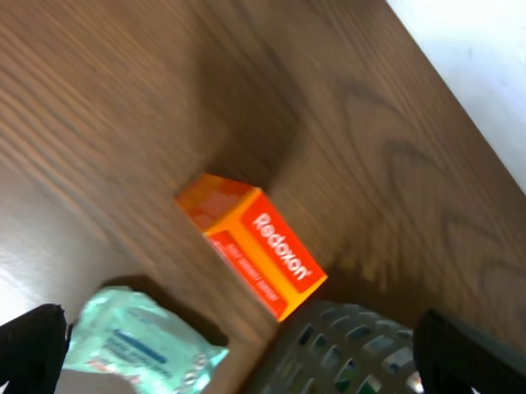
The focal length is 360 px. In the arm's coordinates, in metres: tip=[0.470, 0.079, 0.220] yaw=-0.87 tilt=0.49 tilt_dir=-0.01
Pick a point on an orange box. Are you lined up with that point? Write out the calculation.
Orange box: pixel (228, 208)
Where the gripper would land: (150, 215)
Offset right in the image ~ 0.028 m
Offset up in the image ~ 0.021 m
Image right, in the arm's axes = (cos(yaw), sin(yaw)) = (cos(-0.87), sin(-0.87)) = (0.645, -0.764)
Image up, in the arm's axes = (-sin(yaw), cos(yaw)) = (0.764, 0.645)
Move = offset right * image right + offset up * image up = 0.028 * (0.645, -0.764) + 0.021 * (0.764, 0.645) = (0.034, -0.008) m
Target = tip + move = (0.470, 0.079) + (0.034, -0.008) = (0.504, 0.071) m
Length of the move = sqrt(0.034**2 + (-0.008)**2) = 0.035 m
Lined up (within 0.02 m)? 0.035 >= 0.02, so no
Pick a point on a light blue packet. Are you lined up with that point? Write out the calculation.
Light blue packet: pixel (132, 341)
Where the gripper would land: (150, 215)
Offset right in the image ~ -0.019 m
Offset up in the image ~ -0.098 m
Image right, in the arm's axes = (cos(yaw), sin(yaw)) = (cos(-0.87), sin(-0.87)) = (0.645, -0.764)
Image up, in the arm's axes = (-sin(yaw), cos(yaw)) = (0.764, 0.645)
Move = offset right * image right + offset up * image up = -0.019 * (0.645, -0.764) + (-0.098) * (0.764, 0.645) = (-0.087, -0.049) m
Target = tip + move = (0.470, 0.079) + (-0.087, -0.049) = (0.383, 0.030) m
Length of the move = sqrt((-0.087)**2 + (-0.049)**2) = 0.100 m
Lined up (within 0.02 m)? 0.100 >= 0.02, so no
